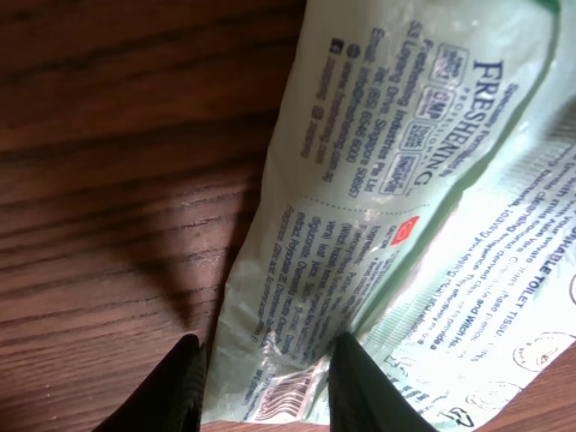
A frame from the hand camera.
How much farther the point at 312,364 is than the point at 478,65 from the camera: 28 mm.
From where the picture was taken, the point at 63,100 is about 64 mm away.
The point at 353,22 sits 65 mm from the camera.
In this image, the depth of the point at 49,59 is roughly 61 mm.
